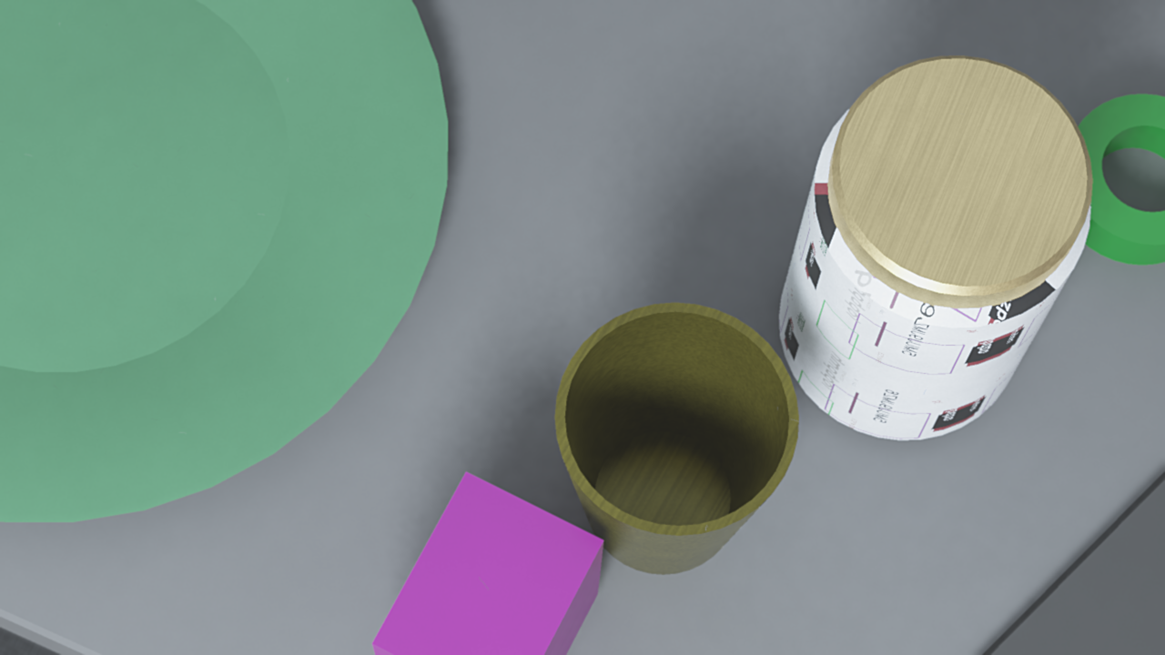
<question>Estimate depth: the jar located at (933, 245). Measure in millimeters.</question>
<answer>around 711 mm</answer>
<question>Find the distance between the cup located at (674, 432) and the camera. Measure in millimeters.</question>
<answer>around 829 mm</answer>
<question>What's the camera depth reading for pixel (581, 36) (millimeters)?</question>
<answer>around 882 mm</answer>
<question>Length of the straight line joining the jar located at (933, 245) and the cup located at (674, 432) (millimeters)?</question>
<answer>around 149 mm</answer>
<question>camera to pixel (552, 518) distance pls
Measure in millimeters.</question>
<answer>around 752 mm</answer>
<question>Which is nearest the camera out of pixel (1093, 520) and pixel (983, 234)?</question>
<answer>pixel (983, 234)</answer>
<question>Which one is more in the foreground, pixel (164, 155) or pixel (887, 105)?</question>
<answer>pixel (887, 105)</answer>
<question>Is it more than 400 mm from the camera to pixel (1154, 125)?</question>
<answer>yes</answer>
